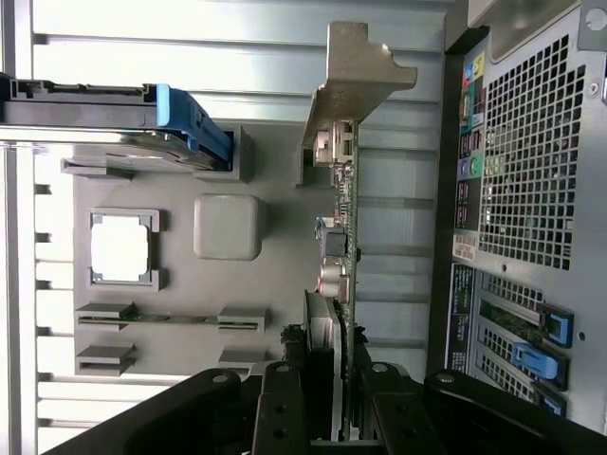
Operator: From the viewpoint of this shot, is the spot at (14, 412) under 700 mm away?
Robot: Yes
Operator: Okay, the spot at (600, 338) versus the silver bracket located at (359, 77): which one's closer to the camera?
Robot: The silver bracket located at (359, 77)
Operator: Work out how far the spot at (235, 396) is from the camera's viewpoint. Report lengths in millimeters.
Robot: Around 99 mm
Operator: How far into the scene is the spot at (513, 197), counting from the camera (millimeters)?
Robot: Around 214 mm
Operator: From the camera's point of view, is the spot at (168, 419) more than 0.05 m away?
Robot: Yes
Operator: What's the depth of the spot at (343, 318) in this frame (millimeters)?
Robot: Around 136 mm
